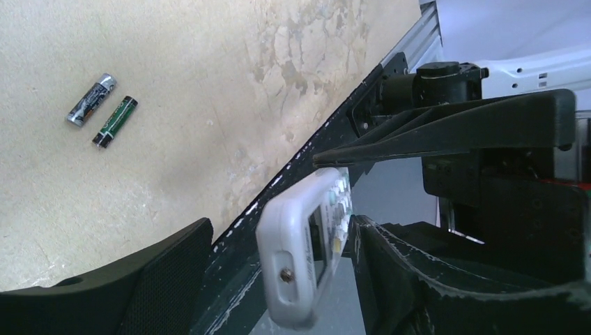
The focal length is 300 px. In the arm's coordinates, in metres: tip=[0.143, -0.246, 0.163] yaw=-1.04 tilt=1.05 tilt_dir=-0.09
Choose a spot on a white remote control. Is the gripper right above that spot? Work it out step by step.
White remote control: at (313, 204)
Going straight down, the gripper lands at: (284, 219)
Gap right in the picture ≈ -0.013 m, ignoring height (the point only appears right of the landing spot because of the viewpoint)
Gap up in the picture ≈ 0.012 m
Picture right, in the arm's axes = (cos(yaw), sin(yaw)) = (cos(-1.04), sin(-1.04)) = (0.506, -0.862)
Picture up, in the arm's axes = (-sin(yaw), cos(yaw)) = (0.862, 0.506)
Move = gap right · picture right + gap up · picture up = -0.013 · (0.506, -0.862) + 0.012 · (0.862, 0.506) = (0.004, 0.017) m
New position = tip + move = (0.143, -0.246) + (0.004, 0.017) = (0.147, -0.229) m
Distance to move = √(0.004² + 0.017²) = 0.017 m
Lined up (within 0.02 m)? 0.017 < 0.02, so yes
